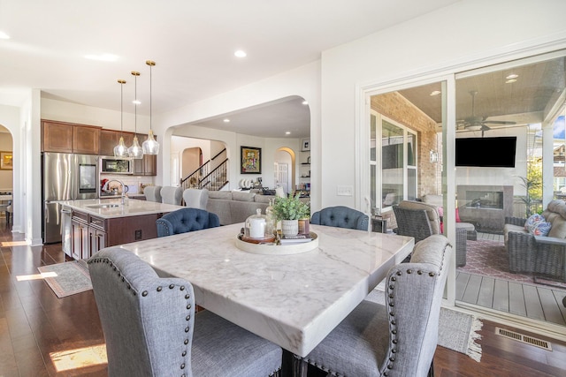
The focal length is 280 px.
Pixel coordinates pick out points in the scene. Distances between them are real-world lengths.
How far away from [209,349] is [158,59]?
153 inches

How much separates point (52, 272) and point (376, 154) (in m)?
4.49

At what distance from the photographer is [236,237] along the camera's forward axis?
182cm

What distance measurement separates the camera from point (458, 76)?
268 cm

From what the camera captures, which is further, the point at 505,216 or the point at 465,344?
the point at 505,216

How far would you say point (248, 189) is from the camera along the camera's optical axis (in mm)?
9797

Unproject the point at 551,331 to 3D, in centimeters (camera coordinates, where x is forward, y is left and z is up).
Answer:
(225, -216, -116)

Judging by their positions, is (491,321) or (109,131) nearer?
(491,321)

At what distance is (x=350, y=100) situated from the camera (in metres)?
3.35

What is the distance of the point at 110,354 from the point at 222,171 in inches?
378

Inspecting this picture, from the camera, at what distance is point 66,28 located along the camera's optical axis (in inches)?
119

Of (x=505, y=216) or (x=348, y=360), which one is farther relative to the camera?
(x=505, y=216)

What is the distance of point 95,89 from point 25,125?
2154 mm

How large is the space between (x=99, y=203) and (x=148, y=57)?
8.01 feet

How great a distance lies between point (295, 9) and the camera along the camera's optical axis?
2713 mm

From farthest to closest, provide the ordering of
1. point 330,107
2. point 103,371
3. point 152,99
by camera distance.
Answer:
1. point 152,99
2. point 330,107
3. point 103,371

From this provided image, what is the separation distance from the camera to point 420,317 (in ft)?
3.15

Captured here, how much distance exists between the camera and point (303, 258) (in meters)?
1.46

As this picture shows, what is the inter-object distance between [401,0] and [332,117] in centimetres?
135

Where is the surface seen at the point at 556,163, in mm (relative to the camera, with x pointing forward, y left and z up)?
(2283, -2235, 202)

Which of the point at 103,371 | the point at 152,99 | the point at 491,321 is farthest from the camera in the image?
the point at 152,99

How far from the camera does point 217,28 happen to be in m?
3.05

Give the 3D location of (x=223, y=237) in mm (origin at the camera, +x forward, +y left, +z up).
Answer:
(1995, 426, -347)
